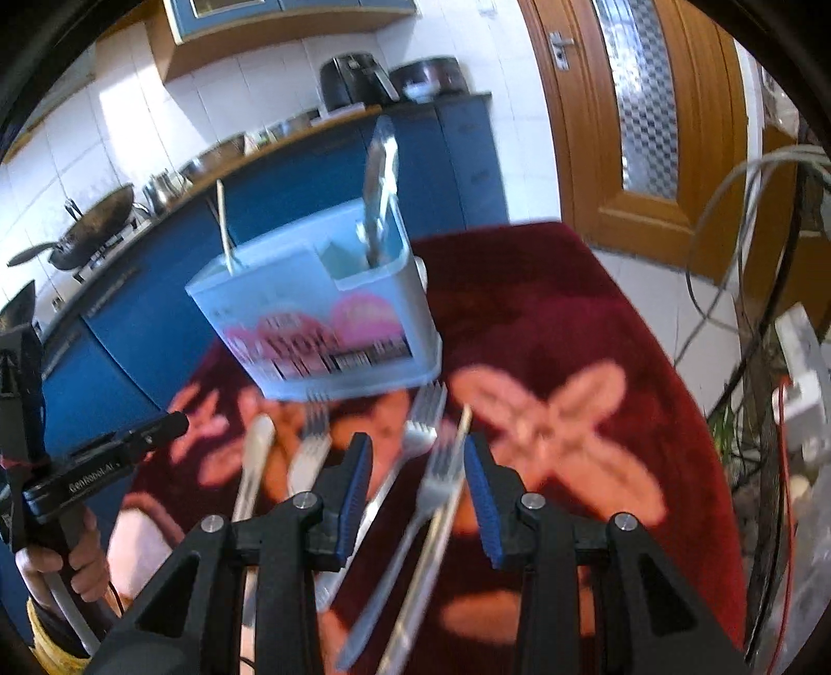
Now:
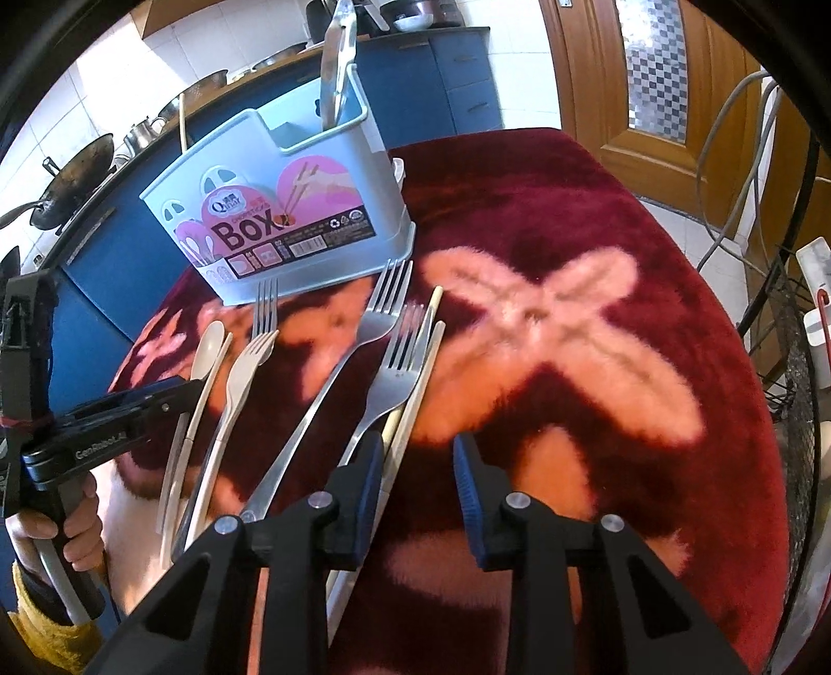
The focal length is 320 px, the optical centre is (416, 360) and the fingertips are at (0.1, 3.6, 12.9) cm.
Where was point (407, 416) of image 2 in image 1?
[448, 517]
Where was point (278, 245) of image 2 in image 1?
[325, 358]
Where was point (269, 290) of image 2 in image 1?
[319, 398]
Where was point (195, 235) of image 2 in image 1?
[245, 339]
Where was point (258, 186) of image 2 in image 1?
[313, 312]
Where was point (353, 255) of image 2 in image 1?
[392, 372]
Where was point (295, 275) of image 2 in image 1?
[339, 384]
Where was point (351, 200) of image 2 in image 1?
[394, 330]
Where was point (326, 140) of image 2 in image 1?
[376, 282]
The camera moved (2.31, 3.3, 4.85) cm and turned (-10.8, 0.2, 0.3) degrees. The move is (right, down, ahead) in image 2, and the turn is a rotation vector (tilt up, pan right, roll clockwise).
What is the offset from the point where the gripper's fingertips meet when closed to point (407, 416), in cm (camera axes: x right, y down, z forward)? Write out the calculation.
Match in image 1: (448, 517)
Lens distortion: too large to triangulate
Depth: about 13.3 cm
Right of the camera = (x - centre x) * depth / focal length = (407 - 416) * 13.3 / 320 = -0.4 cm
Down from the camera = (y - centre y) * depth / focal length = (416 - 360) * 13.3 / 320 = 2.3 cm
From the fingertips = (right, down, depth) - fingertips = (-0.4, 2.3, 13.3) - (0.1, 3.6, 12.9) = (-0.5, -1.3, 0.4) cm
Would the fingertips close on that exact spot? maybe
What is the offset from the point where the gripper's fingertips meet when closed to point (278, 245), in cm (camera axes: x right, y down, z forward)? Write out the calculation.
Match in image 1: (325, 358)
Lens distortion: too large to triangulate
Depth: about 19.8 cm
Right of the camera: about -9.7 cm
Down from the camera: about -8.1 cm
From the fingertips = (right, down, depth) - fingertips = (-9.7, -8.1, 19.8) - (0.1, 3.6, 12.9) = (-9.8, -11.7, 6.9) cm
Would the fingertips close on that exact spot? no
